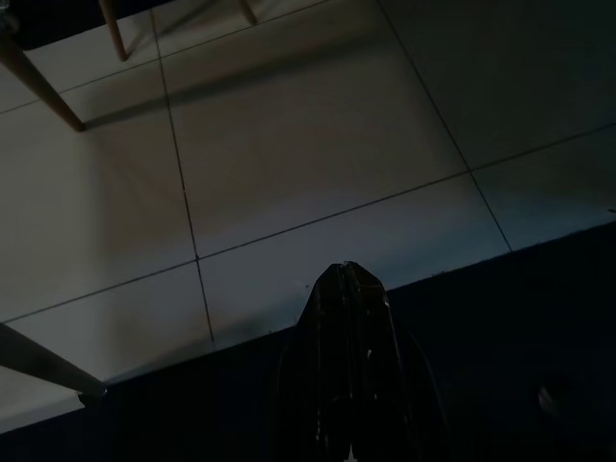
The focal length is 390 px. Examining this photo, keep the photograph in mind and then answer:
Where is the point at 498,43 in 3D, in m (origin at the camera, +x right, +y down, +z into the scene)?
(0.434, -0.432, 0.914)

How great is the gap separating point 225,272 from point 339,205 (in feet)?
0.882

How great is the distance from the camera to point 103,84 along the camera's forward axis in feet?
3.245

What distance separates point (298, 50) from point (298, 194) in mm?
380

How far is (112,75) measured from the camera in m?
0.996

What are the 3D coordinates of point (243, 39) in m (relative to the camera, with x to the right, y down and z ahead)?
(-0.170, -0.475, 0.986)

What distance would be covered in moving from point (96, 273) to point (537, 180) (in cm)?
94.0

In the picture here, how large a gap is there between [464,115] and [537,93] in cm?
17.1

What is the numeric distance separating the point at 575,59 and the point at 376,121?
47.1 centimetres

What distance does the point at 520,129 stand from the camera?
2.795 ft

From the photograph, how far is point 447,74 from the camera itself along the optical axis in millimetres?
900

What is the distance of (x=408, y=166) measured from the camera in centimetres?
84.1

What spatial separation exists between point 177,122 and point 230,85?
0.154m

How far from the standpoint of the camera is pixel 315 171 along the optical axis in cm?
84.8

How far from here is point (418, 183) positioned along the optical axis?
82.9 cm

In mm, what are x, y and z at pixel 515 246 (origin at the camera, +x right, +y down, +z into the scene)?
(401, 33, 774)

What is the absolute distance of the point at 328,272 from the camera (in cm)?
10.4

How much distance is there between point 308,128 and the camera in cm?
88.2
